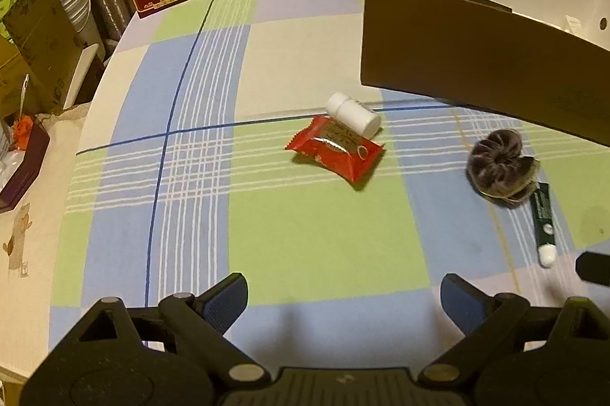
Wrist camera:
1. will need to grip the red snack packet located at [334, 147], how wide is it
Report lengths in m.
Something like 0.037 m.
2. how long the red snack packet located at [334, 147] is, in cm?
I'd put the red snack packet located at [334, 147] at 6.5 cm.
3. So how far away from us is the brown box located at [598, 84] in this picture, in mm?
It's roughly 237 mm from the lens.
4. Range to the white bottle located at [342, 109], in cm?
Roughly 28.5 cm from the viewpoint.
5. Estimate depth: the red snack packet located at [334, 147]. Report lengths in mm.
Close to 261 mm.
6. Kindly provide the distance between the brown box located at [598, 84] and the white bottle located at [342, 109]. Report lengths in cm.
~25.0 cm
